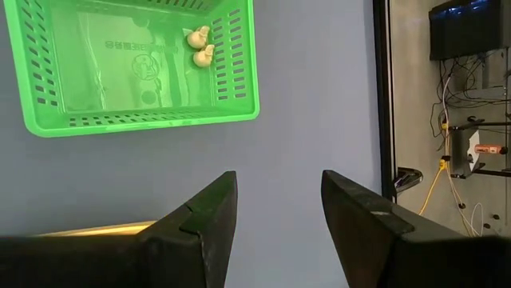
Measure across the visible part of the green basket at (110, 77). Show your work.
Actual span ≈ 15.1 cm
Edge pixels: (16, 69), (254, 54)
Span in pixels = √((254 − 16)² + (69 − 54)²) = 238 px
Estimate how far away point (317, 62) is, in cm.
33.6
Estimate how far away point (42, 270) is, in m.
0.035
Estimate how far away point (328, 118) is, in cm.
35.2
